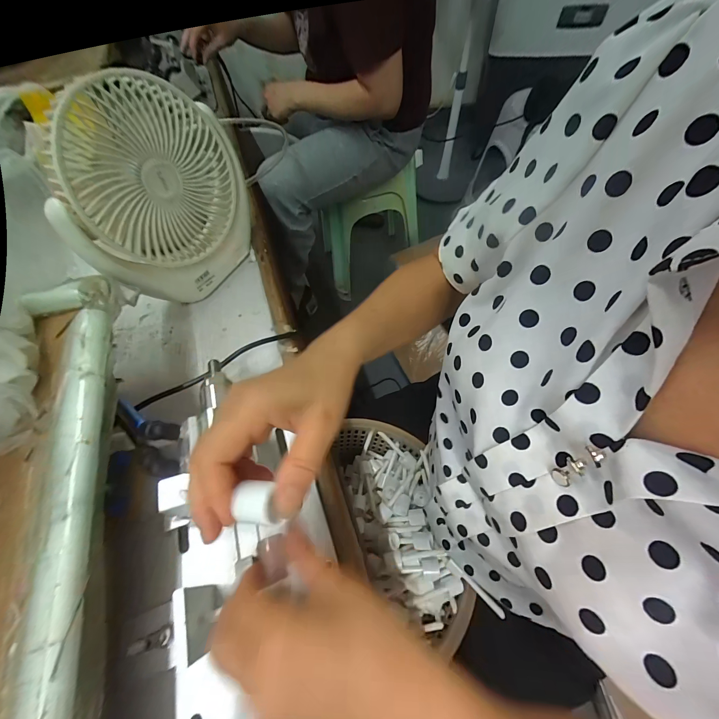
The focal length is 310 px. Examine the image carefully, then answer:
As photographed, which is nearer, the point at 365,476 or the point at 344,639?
the point at 344,639

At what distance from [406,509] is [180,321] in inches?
15.29

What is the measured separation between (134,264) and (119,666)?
332 millimetres

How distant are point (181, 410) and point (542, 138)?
1.316ft

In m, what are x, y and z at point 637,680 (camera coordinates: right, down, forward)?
(0.128, 0.148, 0.144)

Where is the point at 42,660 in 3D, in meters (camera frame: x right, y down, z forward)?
(-0.152, 0.145, 0.150)

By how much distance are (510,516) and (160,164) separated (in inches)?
16.88

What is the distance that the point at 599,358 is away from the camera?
0.156m

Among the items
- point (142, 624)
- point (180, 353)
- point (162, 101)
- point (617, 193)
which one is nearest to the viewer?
point (617, 193)

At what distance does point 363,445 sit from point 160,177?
1.411ft

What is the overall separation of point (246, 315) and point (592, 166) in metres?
0.358

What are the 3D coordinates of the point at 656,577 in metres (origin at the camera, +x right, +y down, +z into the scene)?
(0.137, 0.101, 0.144)

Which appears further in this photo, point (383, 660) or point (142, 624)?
point (142, 624)

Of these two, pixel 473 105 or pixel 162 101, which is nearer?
pixel 162 101

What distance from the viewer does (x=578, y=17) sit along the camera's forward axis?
0.969 m

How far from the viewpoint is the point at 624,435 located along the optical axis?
148 millimetres

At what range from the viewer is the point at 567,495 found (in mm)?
179

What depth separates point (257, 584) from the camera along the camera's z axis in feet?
0.548

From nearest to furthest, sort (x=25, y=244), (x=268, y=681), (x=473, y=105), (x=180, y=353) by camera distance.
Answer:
(x=268, y=681)
(x=180, y=353)
(x=25, y=244)
(x=473, y=105)

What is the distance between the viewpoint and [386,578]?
39.3 centimetres

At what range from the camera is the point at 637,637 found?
0.481 ft

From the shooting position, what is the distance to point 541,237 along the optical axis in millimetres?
201

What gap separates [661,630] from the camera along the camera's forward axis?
5.58 inches
